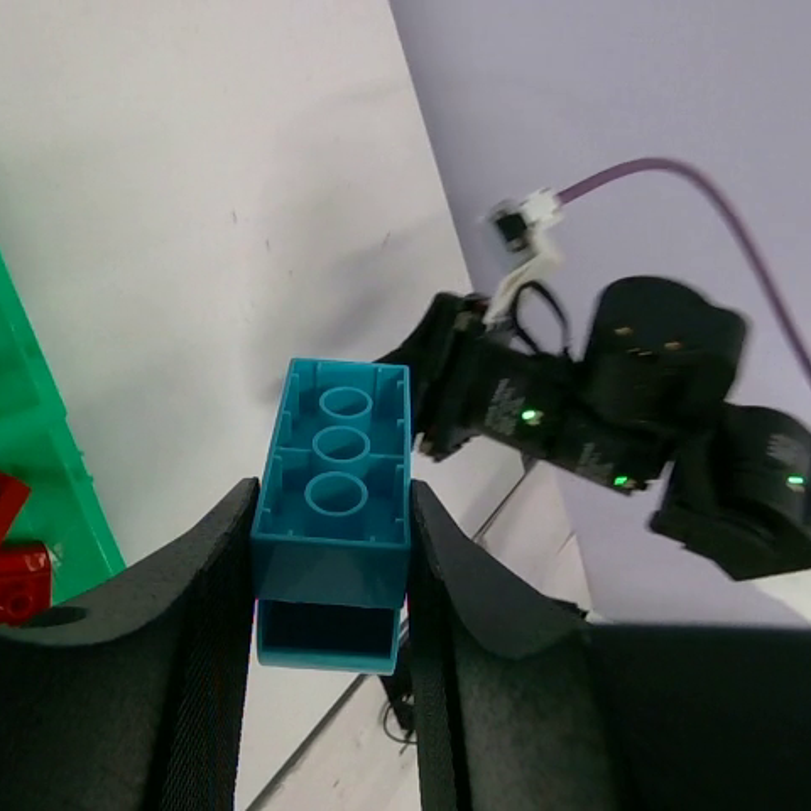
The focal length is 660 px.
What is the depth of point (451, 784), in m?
0.075
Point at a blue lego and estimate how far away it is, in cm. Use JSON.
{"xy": [332, 541], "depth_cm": 12.3}
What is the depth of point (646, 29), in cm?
55.9
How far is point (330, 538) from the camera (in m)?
0.128
